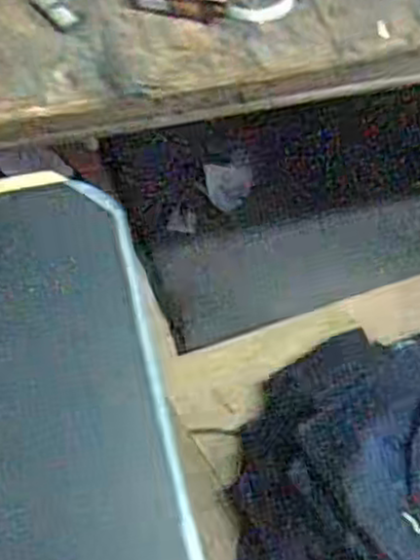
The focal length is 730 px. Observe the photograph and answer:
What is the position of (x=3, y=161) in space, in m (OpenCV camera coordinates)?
(-0.181, -0.104, 0.646)

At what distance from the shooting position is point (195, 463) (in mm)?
1333

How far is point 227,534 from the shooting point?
4.263ft

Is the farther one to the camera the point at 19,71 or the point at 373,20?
the point at 373,20

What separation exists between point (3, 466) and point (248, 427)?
0.88 m

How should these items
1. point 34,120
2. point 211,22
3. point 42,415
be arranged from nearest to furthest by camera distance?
point 42,415 → point 34,120 → point 211,22

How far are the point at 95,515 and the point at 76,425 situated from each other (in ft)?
0.21

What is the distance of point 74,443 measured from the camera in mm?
524

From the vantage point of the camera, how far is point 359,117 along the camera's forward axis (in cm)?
121.1

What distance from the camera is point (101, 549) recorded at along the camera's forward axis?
19.66 inches

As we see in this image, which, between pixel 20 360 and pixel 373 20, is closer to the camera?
pixel 20 360

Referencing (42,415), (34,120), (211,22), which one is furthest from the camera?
(211,22)

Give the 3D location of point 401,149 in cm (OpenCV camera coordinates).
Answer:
(32.3, -21.9, 122.9)

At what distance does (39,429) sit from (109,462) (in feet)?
0.18

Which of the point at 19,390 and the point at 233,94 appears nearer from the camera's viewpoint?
the point at 19,390

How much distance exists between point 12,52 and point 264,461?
886 millimetres

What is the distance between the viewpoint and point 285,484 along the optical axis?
4.299ft

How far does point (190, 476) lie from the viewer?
1.33m

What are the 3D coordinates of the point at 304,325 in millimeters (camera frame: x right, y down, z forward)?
(193, 94, 1485)

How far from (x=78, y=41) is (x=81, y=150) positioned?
0.11 meters

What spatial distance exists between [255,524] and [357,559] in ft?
0.61

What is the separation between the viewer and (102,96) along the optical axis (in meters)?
0.69

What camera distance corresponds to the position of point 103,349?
21.55 inches
